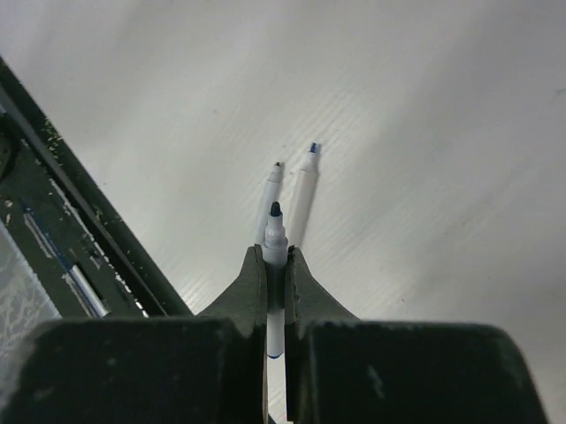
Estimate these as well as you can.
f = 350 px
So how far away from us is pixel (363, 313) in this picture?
24.1 centimetres
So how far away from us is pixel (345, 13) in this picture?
22.6 centimetres
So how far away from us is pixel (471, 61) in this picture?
19.7 centimetres
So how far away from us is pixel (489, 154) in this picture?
19.7 centimetres
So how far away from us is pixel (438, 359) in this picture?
3.2 centimetres
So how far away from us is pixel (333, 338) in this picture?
3.3 centimetres
